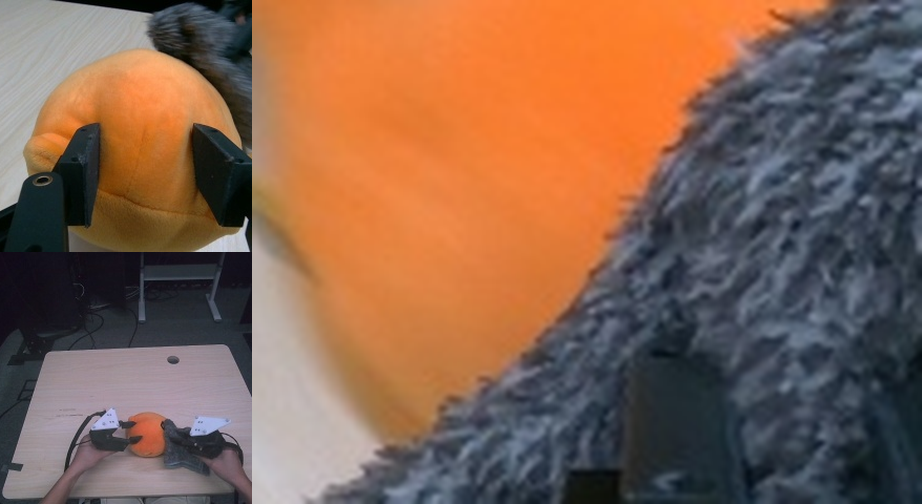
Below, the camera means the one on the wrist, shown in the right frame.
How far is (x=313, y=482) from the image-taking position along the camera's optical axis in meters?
0.190

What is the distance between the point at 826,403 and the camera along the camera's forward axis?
0.084m

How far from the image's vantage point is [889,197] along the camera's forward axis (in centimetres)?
8.8

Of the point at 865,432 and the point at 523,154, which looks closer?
the point at 865,432

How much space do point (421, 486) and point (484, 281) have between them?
4.2 centimetres

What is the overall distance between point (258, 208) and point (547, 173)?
0.124m

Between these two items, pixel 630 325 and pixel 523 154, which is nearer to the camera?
pixel 630 325

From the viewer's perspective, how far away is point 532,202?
0.421 ft

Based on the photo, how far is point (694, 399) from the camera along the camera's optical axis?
0.277 ft

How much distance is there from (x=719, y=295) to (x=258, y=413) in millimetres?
133

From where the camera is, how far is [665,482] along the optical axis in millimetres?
72

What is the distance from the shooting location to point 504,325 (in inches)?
5.23

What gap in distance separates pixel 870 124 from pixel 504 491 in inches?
1.75

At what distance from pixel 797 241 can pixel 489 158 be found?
2.06 inches

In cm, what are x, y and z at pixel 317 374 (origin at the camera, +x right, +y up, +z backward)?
(-5.0, -2.3, -20.5)

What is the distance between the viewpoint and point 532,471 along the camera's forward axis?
0.091 metres

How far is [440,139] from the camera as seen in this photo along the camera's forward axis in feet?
0.437

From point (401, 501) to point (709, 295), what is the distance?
0.033 metres

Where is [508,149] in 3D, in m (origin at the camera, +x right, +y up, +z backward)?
(-0.009, 0.012, -0.129)

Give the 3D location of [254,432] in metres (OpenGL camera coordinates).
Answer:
(-0.060, -0.033, -0.196)
